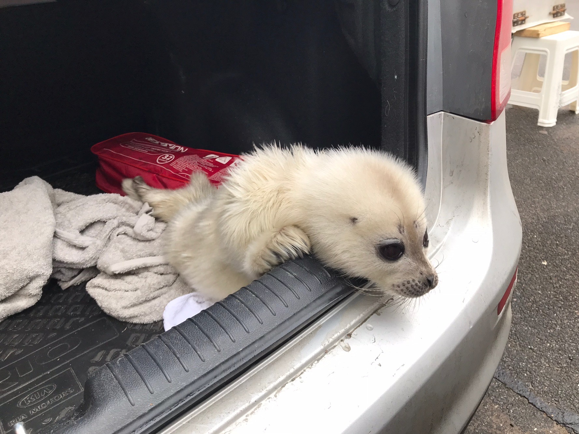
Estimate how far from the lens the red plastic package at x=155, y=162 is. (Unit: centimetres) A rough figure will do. roughly 150 centimetres
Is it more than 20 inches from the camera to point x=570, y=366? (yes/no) yes
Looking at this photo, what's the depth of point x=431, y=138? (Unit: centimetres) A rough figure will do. roughly 90 centimetres
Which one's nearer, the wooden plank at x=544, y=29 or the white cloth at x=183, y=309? the white cloth
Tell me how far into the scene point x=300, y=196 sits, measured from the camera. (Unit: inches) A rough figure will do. roughly 34 inches
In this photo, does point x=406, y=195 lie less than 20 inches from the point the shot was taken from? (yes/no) no
